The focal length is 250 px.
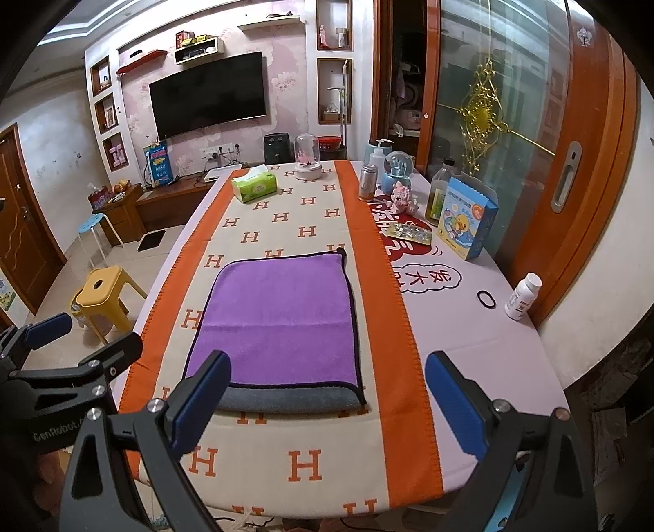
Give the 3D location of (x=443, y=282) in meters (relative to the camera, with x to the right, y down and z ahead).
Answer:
(0.251, 0.003, 0.509)

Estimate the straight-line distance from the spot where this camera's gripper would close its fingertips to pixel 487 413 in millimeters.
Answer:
84

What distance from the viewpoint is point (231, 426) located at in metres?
0.304

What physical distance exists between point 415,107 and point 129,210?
268.7cm

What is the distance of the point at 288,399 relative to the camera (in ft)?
1.059

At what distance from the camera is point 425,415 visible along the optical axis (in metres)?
0.314

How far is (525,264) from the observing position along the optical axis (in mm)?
470

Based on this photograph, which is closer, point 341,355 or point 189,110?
point 341,355

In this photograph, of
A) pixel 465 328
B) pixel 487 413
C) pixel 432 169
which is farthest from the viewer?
pixel 432 169

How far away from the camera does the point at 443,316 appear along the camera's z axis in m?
0.444

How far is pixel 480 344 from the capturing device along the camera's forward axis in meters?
0.395

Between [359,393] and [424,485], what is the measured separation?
0.174 meters

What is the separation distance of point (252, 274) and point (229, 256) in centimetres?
10.4

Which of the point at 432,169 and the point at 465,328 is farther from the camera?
the point at 432,169

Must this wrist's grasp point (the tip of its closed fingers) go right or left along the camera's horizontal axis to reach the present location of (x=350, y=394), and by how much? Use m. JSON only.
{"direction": "right", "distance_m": 0.030}

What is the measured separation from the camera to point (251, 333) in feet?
1.371

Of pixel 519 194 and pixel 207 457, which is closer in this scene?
pixel 207 457

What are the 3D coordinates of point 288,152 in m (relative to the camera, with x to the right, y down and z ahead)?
(-0.336, -1.080, 1.908)

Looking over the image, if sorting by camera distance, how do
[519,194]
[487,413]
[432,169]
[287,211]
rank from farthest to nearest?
[432,169]
[287,211]
[519,194]
[487,413]

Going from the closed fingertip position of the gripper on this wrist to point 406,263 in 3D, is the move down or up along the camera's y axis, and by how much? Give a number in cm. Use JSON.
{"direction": "up", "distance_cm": 7.6}

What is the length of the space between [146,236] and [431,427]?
2689 millimetres

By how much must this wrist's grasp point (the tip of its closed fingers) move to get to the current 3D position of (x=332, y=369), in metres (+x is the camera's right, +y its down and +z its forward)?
(0.005, 0.101, 0.241)

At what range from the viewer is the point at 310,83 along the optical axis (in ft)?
5.237

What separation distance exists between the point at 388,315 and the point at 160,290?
50.9cm

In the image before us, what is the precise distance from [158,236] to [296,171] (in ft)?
6.188

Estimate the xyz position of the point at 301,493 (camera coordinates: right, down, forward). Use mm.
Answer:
(-35, 278, 239)

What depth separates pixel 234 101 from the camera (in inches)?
64.69
